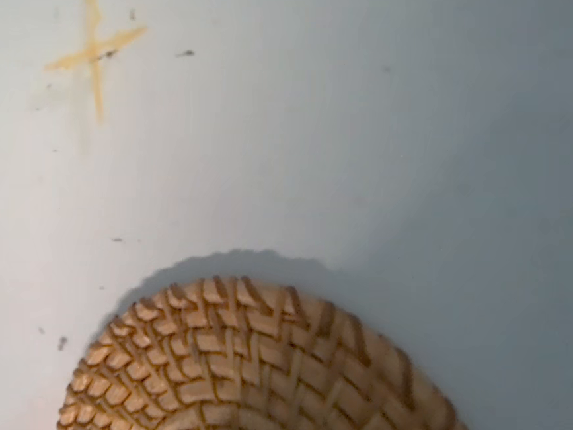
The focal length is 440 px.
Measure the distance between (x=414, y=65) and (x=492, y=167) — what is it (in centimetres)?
2.3

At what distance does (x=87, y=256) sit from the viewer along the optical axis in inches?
4.50

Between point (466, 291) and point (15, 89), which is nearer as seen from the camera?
point (466, 291)

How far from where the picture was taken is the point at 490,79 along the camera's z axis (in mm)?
88

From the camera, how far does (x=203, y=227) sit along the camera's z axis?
10.4 cm

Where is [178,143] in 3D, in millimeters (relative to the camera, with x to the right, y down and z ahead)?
(-27, -16, 106)

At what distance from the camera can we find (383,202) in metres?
0.092

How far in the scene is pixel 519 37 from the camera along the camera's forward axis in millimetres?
86

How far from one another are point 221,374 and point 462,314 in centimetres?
4.9

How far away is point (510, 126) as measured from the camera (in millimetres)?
86

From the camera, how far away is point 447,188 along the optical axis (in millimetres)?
89

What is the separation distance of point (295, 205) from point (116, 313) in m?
0.055

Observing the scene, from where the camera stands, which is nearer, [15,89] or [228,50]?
[228,50]

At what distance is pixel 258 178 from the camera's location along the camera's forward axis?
0.328 ft

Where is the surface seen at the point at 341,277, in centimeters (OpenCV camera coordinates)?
(1.0, 1.2, 9.4)

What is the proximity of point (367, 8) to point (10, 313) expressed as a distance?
123 mm

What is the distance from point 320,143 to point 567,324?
0.052m

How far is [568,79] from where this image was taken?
84 mm

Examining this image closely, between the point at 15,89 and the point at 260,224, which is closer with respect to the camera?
the point at 260,224

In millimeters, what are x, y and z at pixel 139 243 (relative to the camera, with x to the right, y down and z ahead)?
(-38, 7, 109)

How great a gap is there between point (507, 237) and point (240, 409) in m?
0.059
